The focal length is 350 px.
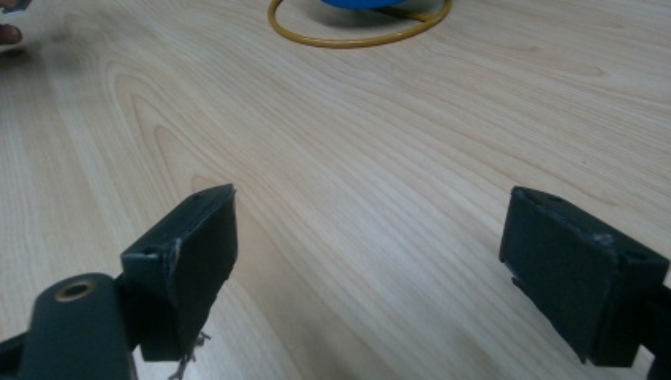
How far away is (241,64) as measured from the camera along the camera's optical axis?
255 mm

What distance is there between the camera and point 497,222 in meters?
0.145

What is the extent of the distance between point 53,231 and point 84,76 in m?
0.161

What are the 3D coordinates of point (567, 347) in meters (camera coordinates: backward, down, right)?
(-0.111, 0.052, 0.076)

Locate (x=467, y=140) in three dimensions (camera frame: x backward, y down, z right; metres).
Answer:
(-0.179, -0.026, 0.069)

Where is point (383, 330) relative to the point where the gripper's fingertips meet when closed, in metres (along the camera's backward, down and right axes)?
(-0.008, 0.043, 0.008)

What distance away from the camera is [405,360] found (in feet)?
0.373

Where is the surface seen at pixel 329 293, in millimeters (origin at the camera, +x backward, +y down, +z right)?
(-131, 40, -2)

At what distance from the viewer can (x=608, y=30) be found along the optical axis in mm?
236

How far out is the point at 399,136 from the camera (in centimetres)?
18.5

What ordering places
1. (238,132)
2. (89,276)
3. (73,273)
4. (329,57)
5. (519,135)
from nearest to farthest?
1. (89,276)
2. (73,273)
3. (519,135)
4. (238,132)
5. (329,57)

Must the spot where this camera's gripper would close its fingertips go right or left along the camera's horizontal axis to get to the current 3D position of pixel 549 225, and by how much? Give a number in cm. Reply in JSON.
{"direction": "right", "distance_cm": 3.9}

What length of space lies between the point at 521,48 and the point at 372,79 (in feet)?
0.346

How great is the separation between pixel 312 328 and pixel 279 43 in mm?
224

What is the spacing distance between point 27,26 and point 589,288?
1.638 ft

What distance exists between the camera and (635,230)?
13.6cm

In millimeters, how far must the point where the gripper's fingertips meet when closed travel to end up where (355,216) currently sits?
42

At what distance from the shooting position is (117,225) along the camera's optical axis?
0.538ft

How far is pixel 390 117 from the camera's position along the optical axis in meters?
0.197

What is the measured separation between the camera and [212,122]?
8.29 inches

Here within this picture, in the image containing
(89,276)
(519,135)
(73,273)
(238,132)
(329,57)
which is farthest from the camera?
(329,57)

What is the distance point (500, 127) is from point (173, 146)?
0.601 feet

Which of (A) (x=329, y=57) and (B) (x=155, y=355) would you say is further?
(A) (x=329, y=57)

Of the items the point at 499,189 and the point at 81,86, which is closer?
the point at 499,189

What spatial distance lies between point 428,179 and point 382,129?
1.72 inches

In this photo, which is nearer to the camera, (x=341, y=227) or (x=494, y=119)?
(x=341, y=227)

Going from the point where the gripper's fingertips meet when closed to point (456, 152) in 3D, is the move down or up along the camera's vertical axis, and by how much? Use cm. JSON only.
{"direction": "up", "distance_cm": 2.5}
